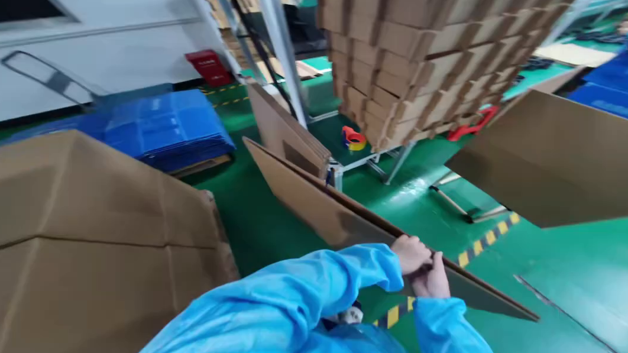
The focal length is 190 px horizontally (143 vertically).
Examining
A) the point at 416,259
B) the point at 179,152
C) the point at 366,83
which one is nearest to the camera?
the point at 416,259

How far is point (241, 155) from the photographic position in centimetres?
193.3

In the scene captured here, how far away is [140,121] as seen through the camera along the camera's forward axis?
5.388ft

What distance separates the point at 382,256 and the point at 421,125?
558mm

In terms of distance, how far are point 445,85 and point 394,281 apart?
63.1cm

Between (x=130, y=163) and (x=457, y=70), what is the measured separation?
143.9cm

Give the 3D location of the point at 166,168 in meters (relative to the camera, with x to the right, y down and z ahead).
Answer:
(-1.238, -0.105, 1.754)

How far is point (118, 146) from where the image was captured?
1.48 m

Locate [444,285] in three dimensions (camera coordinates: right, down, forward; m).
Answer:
(0.266, 0.293, 0.389)

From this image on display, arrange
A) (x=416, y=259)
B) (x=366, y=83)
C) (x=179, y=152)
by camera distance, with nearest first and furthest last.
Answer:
(x=416, y=259)
(x=366, y=83)
(x=179, y=152)

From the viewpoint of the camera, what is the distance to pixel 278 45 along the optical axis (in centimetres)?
51.7

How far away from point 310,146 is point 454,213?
1.25m

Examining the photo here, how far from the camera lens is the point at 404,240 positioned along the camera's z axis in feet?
1.50

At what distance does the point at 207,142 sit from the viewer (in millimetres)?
1599

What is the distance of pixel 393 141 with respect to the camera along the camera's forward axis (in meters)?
0.64

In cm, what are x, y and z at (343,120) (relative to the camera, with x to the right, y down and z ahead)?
(16.4, -41.6, 100.0)

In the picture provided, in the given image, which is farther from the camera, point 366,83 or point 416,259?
point 366,83

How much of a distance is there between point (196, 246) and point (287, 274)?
1.00m

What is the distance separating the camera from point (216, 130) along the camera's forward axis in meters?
1.51

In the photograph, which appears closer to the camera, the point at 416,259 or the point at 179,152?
the point at 416,259

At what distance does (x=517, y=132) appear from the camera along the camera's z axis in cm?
68.8

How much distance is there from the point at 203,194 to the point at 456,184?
6.533ft
